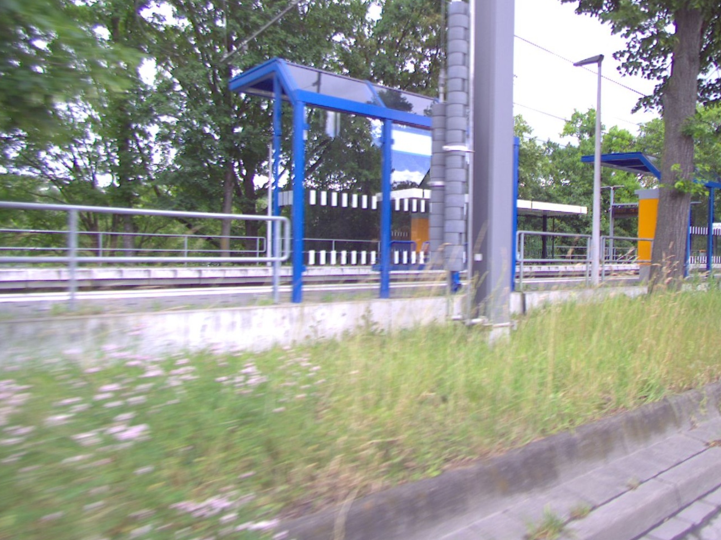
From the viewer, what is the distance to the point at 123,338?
5.08 metres

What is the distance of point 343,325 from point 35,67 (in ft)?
12.3

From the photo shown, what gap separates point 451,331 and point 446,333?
0.83 feet

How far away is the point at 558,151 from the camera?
42.2 m

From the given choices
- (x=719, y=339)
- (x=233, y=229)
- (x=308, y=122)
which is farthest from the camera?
(x=233, y=229)

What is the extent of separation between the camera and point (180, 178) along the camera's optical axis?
55.7 ft

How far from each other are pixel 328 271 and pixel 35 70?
13450mm

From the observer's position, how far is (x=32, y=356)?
4692 millimetres

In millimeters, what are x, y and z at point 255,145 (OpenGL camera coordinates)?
(-3269, 3822, -17922)

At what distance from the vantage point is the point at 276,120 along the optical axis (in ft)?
21.4

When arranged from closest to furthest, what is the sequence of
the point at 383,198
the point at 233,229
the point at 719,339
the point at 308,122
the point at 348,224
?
the point at 719,339
the point at 308,122
the point at 383,198
the point at 348,224
the point at 233,229

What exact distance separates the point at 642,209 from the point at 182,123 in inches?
497

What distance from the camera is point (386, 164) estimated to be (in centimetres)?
676

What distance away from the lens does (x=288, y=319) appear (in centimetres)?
587

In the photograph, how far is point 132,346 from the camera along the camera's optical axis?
5.10 meters

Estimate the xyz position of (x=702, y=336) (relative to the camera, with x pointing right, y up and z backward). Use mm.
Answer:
(3382, -643, -5152)

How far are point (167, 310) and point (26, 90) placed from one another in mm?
2451

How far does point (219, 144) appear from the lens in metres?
17.7

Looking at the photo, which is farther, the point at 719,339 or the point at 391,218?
the point at 391,218

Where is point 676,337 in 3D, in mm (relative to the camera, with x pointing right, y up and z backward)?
(3073, -633, -5089)

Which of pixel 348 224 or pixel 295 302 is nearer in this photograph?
pixel 295 302

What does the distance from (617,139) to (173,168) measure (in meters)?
32.4

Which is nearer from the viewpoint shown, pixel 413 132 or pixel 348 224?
pixel 413 132
